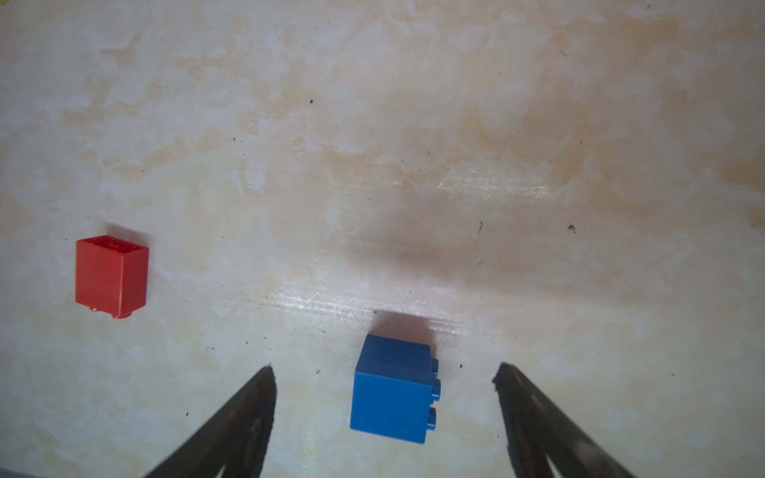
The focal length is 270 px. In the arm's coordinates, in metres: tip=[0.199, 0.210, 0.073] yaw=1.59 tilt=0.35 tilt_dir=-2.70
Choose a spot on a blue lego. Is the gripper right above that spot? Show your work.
Blue lego: at (397, 385)
Spot straight below the gripper: (398, 303)
Offset right in the image ≈ 0.002 m
Offset up in the image ≈ -0.027 m
Image right, in the arm's axes = (cos(yaw), sin(yaw)) = (cos(1.59), sin(1.59)) = (-0.019, 1.000)
Image up, in the arm's axes = (-sin(yaw), cos(yaw)) = (-1.000, -0.019)
Move = offset right · image right + offset up · image up = 0.002 · (-0.019, 1.000) + (-0.027) · (-1.000, -0.019) = (0.027, 0.003) m
Target = tip + move = (0.199, 0.210) + (0.027, 0.003) = (0.226, 0.213) m
Length of the move = √(0.027² + 0.003²) = 0.027 m
Lined up (within 0.02 m)? 0.027 ≥ 0.02, so no
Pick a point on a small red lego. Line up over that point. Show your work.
Small red lego: at (112, 261)
Spot straight below the gripper: (398, 303)
Offset right in the image ≈ -0.168 m
Offset up in the image ≈ 0.021 m
Image right, in the arm's axes = (cos(yaw), sin(yaw)) = (cos(1.59), sin(1.59)) = (-0.019, 1.000)
Image up, in the arm's axes = (-sin(yaw), cos(yaw)) = (-1.000, -0.019)
Move = offset right · image right + offset up · image up = -0.168 · (-0.019, 1.000) + 0.021 · (-1.000, -0.019) = (-0.018, -0.168) m
Target = tip + move = (0.199, 0.210) + (-0.018, -0.168) = (0.181, 0.042) m
Length of the move = √((-0.018)² + (-0.168)²) = 0.169 m
Lined up already (within 0.02 m)? 0.169 ≥ 0.02, so no
